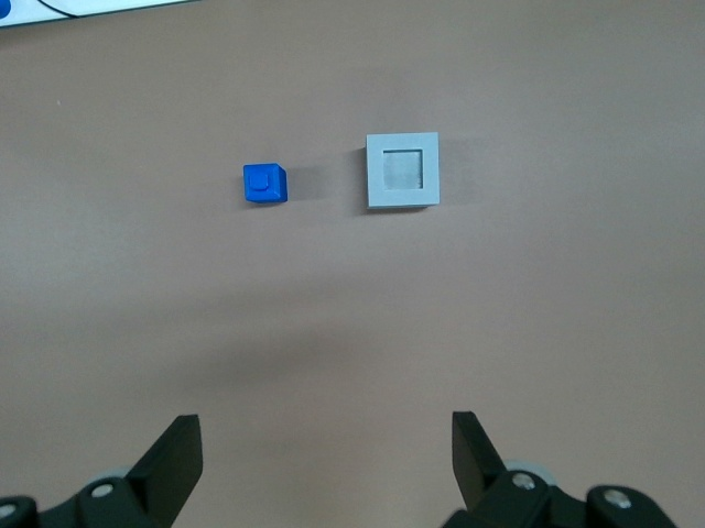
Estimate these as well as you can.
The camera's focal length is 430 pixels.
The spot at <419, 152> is 7.4 cm above the tabletop.
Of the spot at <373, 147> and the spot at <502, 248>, the spot at <373, 147> is higher.
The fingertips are 47.4 cm off the tabletop.
